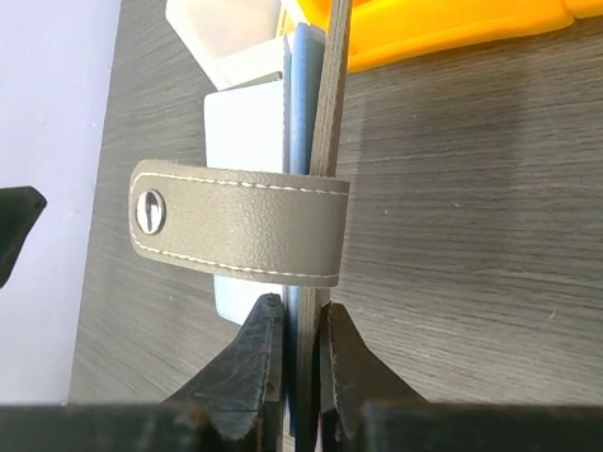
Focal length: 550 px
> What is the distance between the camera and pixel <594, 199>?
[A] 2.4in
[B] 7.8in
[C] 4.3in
B
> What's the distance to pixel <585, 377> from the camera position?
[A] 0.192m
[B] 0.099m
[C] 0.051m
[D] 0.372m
A
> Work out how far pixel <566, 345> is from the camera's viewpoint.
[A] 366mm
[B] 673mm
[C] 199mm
C
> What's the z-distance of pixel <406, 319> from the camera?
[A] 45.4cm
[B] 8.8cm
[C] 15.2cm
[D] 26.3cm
D
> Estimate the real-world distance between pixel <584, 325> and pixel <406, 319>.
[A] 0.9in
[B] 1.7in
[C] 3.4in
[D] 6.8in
C
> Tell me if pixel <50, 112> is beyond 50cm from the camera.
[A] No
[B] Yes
B
